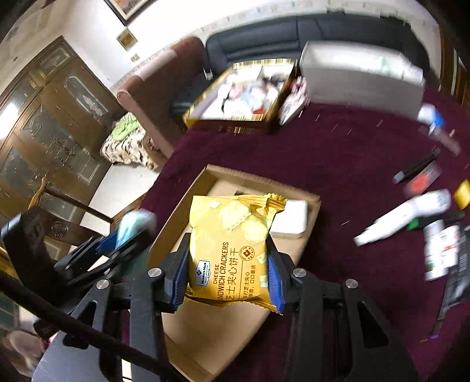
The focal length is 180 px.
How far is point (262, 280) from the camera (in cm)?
9.1
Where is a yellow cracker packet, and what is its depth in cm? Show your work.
Position in the image: (232, 249)
Edge pixels: (189, 244), (266, 251)
Apparent size = sqrt((266 - 189)^2 + (251 - 244)^2) = 77 px
Physical size: about 4.4 cm
Distance from the camera = focal length * physical size / apparent size = 180 * 4.4 / 77 = 10.3 cm
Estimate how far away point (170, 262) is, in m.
0.088
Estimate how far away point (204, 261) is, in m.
0.097
